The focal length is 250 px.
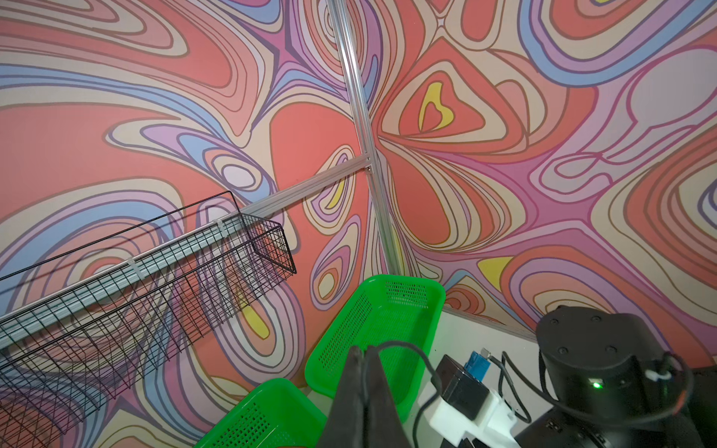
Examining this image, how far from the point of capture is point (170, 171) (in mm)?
449

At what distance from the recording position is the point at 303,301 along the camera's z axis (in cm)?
66.5

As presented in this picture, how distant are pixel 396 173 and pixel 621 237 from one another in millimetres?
493

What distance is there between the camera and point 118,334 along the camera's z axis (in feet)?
1.345

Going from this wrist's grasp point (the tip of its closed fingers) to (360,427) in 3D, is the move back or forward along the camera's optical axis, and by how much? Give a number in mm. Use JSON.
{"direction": "back", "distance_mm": 31}

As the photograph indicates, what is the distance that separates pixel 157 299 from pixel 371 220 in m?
0.565

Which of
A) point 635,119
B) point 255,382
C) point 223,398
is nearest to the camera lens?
point 635,119

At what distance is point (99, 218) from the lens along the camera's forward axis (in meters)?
0.389

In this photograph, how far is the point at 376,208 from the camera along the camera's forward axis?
0.827 m

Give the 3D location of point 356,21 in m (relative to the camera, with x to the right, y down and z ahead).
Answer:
(-0.009, -0.473, 0.635)

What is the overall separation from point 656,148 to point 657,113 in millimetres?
49

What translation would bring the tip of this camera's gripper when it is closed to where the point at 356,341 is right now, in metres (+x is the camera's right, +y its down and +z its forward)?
(-0.010, 0.277, 0.630)

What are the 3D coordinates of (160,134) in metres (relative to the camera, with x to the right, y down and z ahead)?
(-0.347, -0.140, 0.436)

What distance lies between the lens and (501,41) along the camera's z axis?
1.502 ft

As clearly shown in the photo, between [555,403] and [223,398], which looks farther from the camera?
[223,398]

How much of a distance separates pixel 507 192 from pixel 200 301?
677 mm

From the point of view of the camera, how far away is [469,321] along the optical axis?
2.270ft

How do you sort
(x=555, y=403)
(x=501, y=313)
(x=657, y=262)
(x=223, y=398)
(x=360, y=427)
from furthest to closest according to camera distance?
(x=501, y=313)
(x=223, y=398)
(x=657, y=262)
(x=555, y=403)
(x=360, y=427)

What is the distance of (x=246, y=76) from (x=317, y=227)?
36.0 cm

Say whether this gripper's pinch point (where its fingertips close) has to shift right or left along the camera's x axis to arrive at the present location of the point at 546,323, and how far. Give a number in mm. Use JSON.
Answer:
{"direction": "right", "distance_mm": 161}

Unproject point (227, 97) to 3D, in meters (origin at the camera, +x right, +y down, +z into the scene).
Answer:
(-0.267, -0.232, 0.504)

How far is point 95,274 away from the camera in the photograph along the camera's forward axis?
0.358m

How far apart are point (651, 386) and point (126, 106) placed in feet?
2.259

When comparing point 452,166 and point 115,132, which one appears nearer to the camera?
point 115,132

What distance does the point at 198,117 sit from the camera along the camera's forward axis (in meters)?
0.473

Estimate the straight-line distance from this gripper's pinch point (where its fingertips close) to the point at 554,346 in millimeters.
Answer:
193

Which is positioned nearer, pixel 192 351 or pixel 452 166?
pixel 192 351
